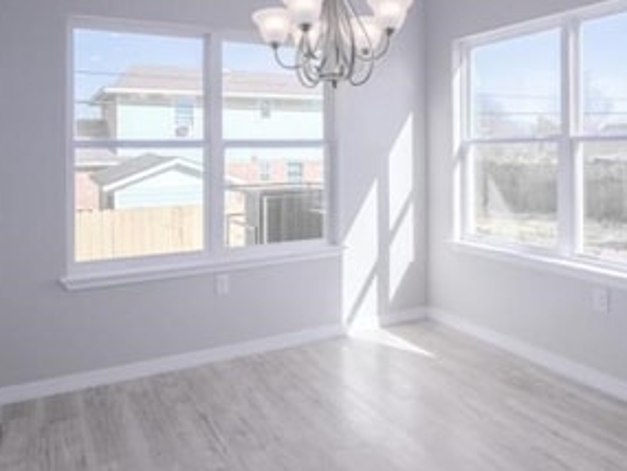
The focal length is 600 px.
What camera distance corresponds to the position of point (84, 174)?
3.48 meters

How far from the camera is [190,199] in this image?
386cm

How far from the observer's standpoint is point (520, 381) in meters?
3.62

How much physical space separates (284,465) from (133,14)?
2663 mm

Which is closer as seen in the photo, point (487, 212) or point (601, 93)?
point (601, 93)

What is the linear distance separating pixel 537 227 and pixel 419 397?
1499mm

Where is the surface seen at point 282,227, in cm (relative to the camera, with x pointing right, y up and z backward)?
(-24, 6, -428)

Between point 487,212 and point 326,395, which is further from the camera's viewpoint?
point 487,212

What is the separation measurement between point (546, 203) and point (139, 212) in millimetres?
2643

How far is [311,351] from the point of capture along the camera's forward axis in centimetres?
411

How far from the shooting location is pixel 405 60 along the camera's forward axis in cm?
463

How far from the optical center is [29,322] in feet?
10.9

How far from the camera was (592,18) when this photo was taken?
3.63 meters

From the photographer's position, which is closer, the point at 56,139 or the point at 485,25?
the point at 56,139

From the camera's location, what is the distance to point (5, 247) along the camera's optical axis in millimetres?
3211

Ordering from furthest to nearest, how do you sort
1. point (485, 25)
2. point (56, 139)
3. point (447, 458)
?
point (485, 25)
point (56, 139)
point (447, 458)

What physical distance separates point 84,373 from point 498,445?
2.30m

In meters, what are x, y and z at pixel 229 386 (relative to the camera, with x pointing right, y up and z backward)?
(-0.50, -0.88, -3.50)

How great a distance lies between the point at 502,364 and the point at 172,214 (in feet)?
7.63

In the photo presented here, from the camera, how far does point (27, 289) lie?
10.8 ft

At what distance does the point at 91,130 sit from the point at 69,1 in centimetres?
74

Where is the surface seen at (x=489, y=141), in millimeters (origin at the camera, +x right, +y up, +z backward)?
(1249, 678, -4338)

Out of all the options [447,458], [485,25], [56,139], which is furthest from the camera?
[485,25]
